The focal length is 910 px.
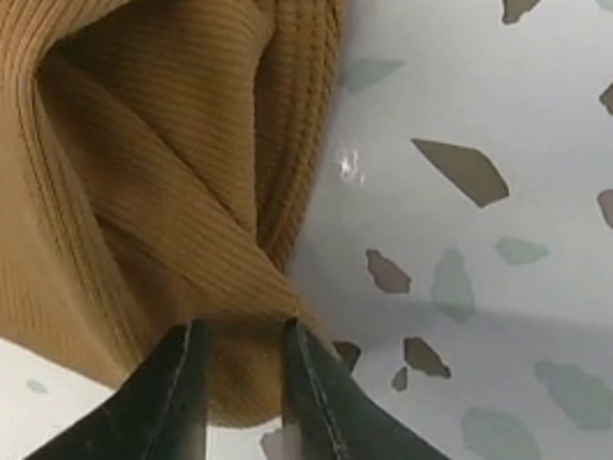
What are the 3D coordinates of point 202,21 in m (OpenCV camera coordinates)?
(-0.017, -0.034, 0.150)

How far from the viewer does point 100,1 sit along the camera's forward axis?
12.7 centimetres

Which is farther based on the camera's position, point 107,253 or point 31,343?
point 31,343

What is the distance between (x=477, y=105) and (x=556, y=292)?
0.036 m

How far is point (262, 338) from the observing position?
0.530 ft

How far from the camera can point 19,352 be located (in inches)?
8.07

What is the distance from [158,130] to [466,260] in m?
0.059

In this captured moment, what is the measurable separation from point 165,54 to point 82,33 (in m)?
0.015

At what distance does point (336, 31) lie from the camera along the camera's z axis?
15.5 cm

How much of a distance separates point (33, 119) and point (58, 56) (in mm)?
25

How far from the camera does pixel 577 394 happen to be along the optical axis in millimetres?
166

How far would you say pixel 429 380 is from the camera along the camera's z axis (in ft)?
0.572

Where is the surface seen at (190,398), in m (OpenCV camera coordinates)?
(-0.015, 0.021, 0.115)

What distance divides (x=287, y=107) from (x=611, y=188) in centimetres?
5.6

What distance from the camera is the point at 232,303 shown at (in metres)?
0.160

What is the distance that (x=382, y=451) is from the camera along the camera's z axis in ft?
0.301

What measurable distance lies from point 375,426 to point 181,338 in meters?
0.043

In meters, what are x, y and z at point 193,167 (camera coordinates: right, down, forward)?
(-0.020, -0.011, 0.157)

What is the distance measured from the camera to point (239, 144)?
153mm
